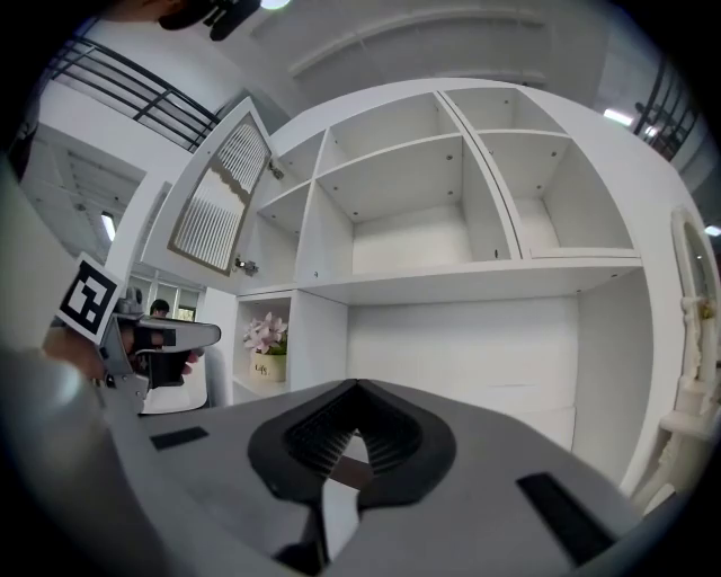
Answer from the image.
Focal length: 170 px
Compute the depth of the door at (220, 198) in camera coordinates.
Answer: 14.5 inches.
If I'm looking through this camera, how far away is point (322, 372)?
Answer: 15.8 inches.
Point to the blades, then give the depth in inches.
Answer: I can't spot any blades.
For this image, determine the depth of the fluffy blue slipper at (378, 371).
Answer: The camera can't see the fluffy blue slipper from here.
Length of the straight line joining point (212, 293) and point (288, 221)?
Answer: 47.9 inches.
